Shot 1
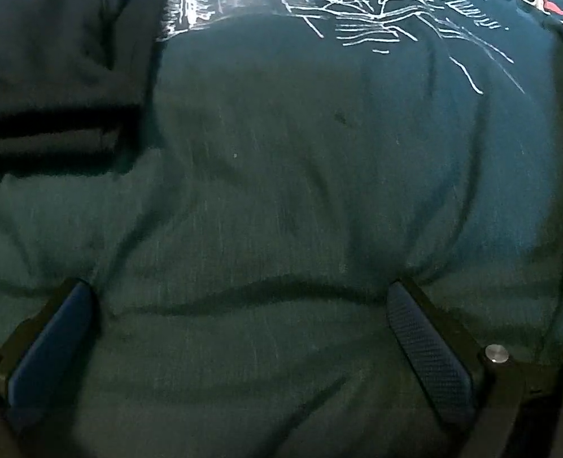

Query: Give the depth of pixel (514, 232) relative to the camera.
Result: approx. 11.0 centimeters
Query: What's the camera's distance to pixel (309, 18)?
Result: approx. 15.9 centimeters
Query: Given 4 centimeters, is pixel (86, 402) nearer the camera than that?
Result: no
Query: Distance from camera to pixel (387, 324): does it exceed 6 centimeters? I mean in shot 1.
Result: yes
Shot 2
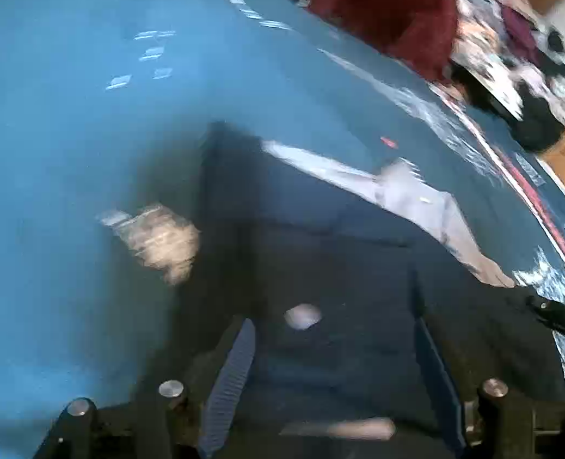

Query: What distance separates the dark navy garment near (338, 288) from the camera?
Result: approx. 21.1 centimeters
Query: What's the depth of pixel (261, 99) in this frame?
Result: approx. 33.9 centimeters
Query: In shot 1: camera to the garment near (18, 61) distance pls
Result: approx. 11.6 centimeters
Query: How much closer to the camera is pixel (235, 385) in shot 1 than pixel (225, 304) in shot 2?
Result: 8.2 centimeters
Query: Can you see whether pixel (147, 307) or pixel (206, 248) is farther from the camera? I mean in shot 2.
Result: pixel (206, 248)
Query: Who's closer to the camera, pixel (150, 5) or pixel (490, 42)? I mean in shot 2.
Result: pixel (150, 5)
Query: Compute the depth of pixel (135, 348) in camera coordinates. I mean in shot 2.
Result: approx. 13.6 centimeters
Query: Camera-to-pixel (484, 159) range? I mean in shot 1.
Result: approx. 12.0 centimeters
